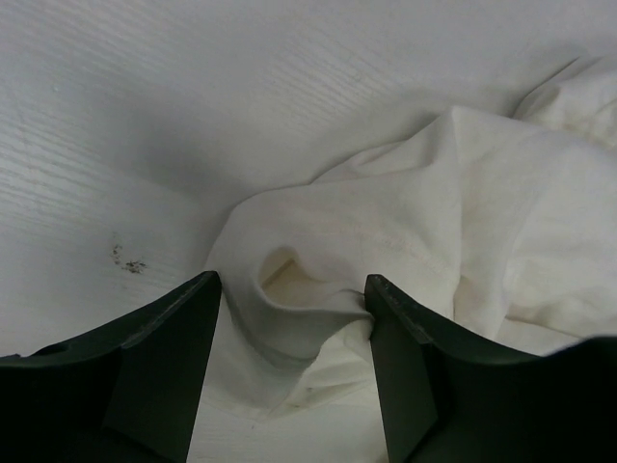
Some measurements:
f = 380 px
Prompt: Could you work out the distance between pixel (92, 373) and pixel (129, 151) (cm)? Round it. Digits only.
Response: 10

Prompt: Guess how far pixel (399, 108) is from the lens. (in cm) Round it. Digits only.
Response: 17

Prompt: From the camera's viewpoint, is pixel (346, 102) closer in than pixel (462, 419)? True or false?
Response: False.

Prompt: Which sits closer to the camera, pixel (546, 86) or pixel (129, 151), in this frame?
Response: pixel (129, 151)

